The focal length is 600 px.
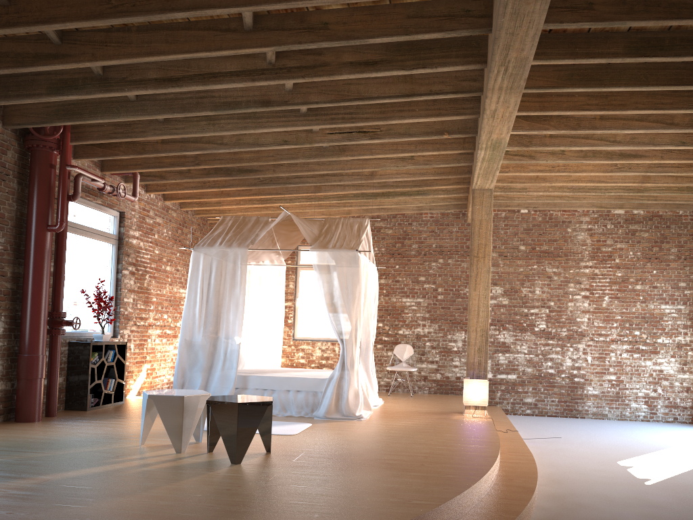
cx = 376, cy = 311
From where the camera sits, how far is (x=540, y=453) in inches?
284

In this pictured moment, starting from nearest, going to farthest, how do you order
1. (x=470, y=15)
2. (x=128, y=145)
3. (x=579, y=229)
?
(x=470, y=15) → (x=128, y=145) → (x=579, y=229)

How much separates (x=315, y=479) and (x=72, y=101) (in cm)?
467

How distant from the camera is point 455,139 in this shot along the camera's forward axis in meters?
7.39

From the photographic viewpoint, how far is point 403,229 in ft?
36.2

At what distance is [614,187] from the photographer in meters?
9.40

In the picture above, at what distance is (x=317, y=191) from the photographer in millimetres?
9384

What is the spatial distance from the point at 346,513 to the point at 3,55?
463 cm

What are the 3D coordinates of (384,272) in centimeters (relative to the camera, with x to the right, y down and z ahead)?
(14, -72, 1105)

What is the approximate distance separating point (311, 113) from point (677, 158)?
470 centimetres

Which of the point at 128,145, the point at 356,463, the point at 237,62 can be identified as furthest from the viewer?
the point at 128,145

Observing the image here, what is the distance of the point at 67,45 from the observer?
4862mm

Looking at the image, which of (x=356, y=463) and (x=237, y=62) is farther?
(x=237, y=62)

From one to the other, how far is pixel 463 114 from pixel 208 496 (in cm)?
448

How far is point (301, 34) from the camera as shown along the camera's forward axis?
462 centimetres

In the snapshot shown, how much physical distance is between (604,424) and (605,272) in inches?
104

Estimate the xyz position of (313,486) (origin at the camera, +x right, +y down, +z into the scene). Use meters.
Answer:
(-0.43, 1.21, 4.14)

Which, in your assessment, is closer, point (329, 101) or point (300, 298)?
point (329, 101)

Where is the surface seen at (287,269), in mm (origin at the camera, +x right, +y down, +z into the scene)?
(-1669, -802, 11263)

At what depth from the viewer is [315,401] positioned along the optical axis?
24.5 feet

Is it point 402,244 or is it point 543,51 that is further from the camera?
point 402,244

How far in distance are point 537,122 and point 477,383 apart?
3286mm

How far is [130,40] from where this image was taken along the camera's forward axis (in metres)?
4.80
